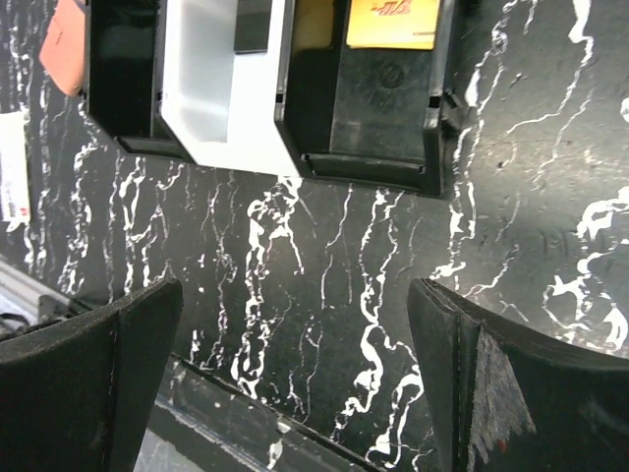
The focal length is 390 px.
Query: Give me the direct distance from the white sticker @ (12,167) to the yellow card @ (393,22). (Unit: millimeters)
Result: 650 mm.
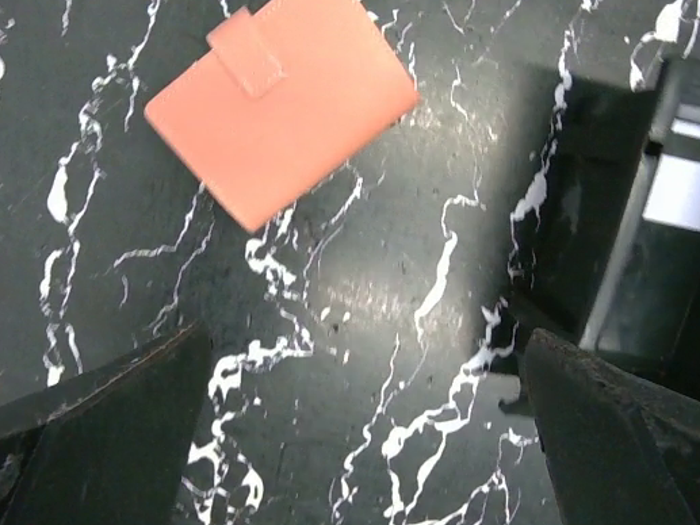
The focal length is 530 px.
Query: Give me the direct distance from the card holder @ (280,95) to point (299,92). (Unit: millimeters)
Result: 8 mm.
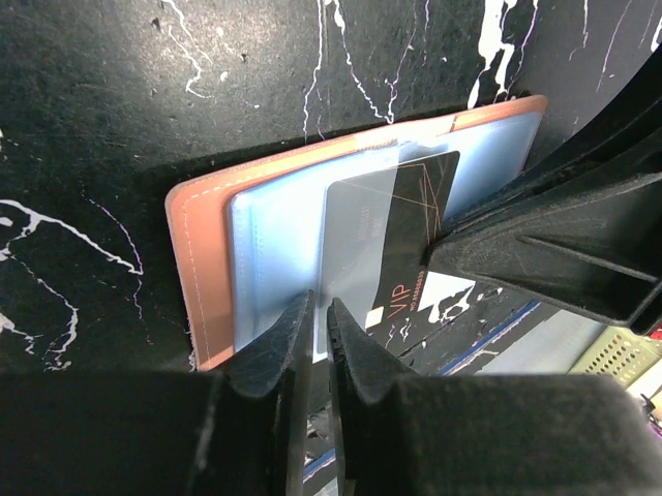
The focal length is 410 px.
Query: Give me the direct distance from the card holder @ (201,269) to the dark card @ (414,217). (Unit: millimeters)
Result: 79 mm.
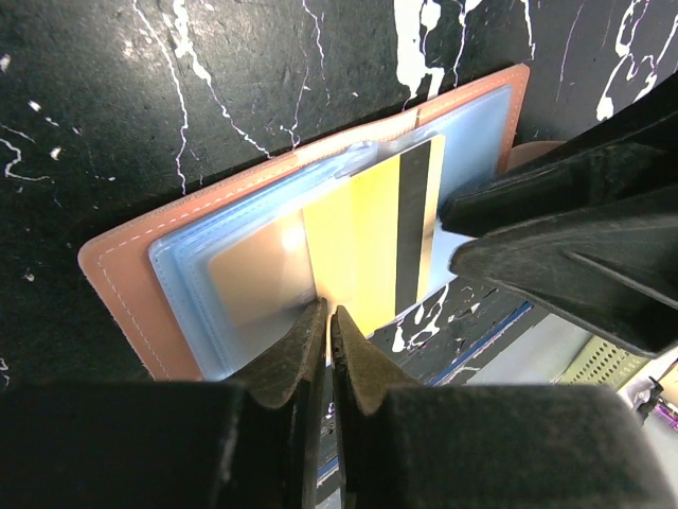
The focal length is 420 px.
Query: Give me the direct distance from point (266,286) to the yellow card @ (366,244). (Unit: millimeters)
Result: 39 mm.
